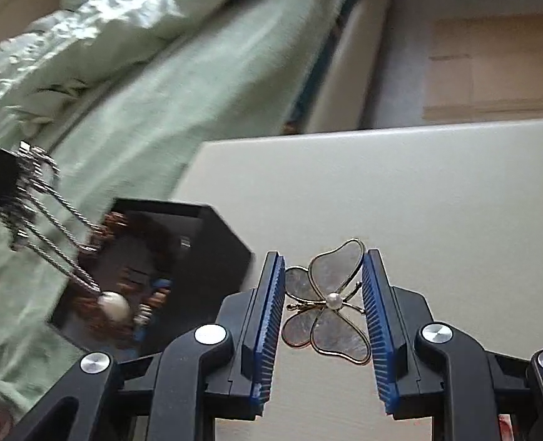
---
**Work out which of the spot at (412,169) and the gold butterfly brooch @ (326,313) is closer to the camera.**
gold butterfly brooch @ (326,313)

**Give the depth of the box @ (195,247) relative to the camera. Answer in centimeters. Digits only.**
22

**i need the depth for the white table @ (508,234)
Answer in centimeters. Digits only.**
19

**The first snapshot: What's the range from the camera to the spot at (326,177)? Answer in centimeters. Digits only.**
28

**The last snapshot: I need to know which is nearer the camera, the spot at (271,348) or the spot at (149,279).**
spot at (271,348)

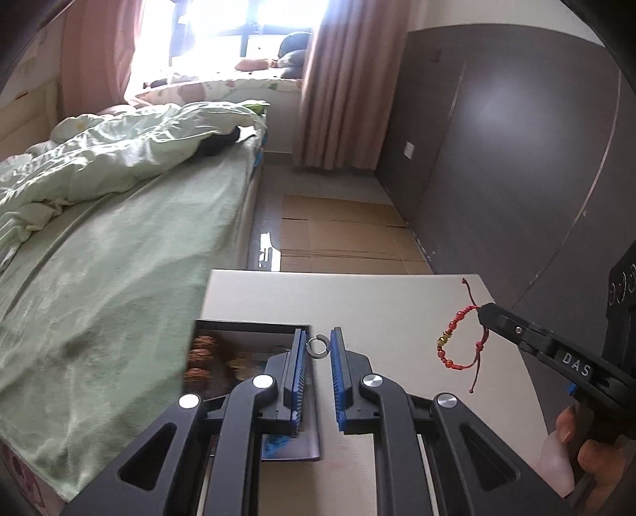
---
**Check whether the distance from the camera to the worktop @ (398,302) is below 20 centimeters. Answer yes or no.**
no

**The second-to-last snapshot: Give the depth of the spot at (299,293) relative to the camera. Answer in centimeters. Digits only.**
12

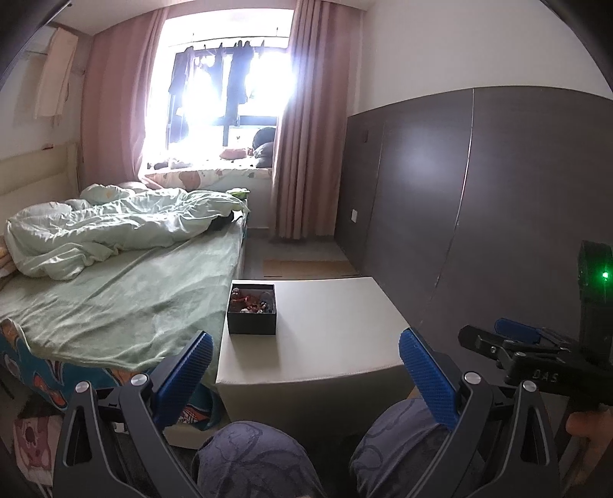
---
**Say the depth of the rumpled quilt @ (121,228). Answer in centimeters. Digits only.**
75

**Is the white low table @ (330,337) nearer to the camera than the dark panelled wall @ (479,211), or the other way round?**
white low table

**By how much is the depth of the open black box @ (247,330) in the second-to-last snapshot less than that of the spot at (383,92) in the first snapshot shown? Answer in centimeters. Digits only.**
80

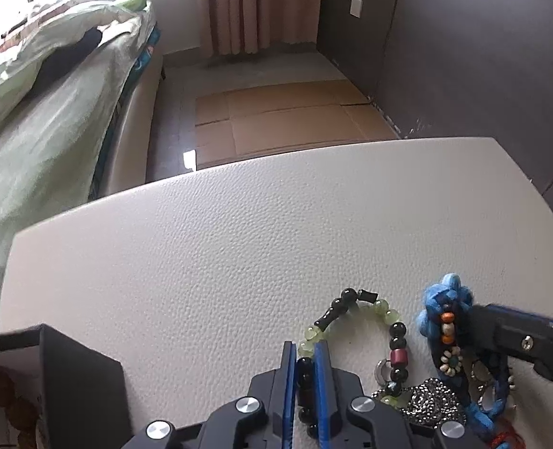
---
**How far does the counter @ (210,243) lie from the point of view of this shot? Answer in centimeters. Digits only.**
15

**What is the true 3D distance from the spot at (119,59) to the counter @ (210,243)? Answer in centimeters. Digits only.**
67

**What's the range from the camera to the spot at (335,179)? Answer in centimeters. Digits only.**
18

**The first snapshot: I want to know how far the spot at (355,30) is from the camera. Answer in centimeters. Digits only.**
80

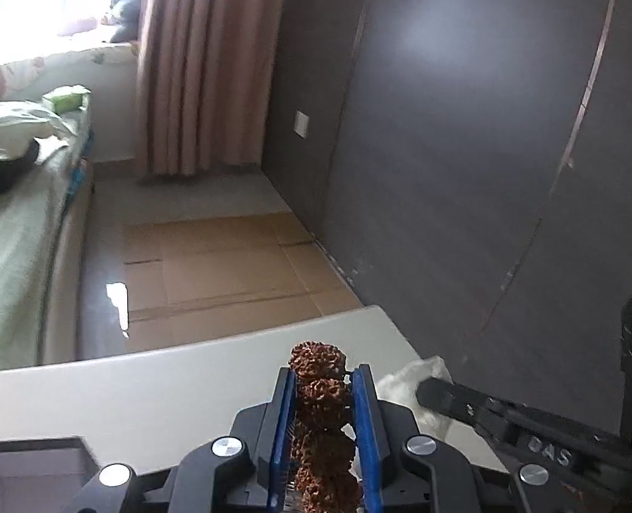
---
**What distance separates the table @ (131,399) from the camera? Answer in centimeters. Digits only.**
28

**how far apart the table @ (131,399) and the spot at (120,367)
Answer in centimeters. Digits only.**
4

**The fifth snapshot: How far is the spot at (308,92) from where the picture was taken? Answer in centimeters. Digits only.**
129

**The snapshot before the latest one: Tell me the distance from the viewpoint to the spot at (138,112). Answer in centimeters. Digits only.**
70

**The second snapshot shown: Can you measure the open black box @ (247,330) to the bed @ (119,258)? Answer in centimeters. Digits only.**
27

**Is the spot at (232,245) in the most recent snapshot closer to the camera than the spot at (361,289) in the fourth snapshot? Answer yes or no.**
no

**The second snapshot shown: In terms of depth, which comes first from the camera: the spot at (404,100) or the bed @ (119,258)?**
bed @ (119,258)

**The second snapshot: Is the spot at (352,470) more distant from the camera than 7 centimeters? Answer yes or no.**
yes

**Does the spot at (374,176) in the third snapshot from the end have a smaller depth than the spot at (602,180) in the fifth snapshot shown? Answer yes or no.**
no

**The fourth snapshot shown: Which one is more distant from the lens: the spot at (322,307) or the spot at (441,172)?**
spot at (441,172)

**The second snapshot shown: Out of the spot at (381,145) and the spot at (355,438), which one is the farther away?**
spot at (381,145)

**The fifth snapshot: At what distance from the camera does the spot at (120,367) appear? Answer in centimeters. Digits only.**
31

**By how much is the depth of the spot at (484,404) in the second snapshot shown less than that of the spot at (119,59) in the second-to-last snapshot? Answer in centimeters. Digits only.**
33

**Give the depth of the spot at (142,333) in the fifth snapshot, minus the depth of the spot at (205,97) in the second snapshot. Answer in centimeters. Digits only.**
-28

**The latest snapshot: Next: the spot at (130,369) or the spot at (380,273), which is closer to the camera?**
spot at (130,369)

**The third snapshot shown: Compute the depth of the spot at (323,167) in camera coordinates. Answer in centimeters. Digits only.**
187

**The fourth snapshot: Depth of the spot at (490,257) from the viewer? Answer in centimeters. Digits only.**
14

